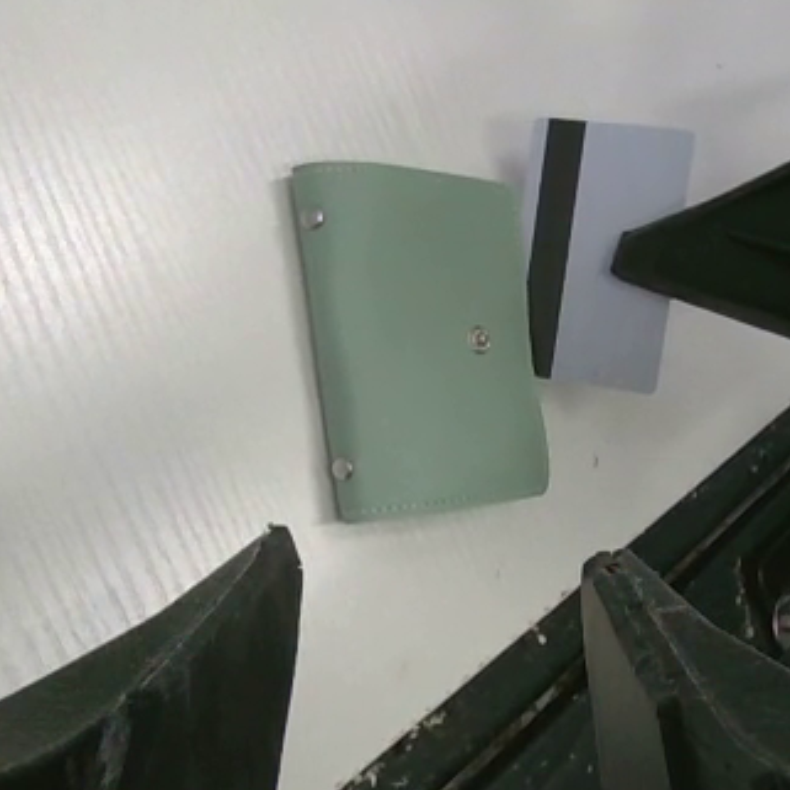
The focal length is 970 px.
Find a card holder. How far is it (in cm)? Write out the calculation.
Location: (412, 254)
Edges: (400, 168), (443, 510)
Apparent span = √((443 - 400)² + (510 - 168)²) = 345 px
Real span ≈ 10.1 cm
Distance = focal length × real span / apparent span = 970 × 10.1 / 345 = 28.4 cm
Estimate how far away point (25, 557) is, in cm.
21.8
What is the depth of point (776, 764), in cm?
6.7
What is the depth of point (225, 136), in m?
0.265
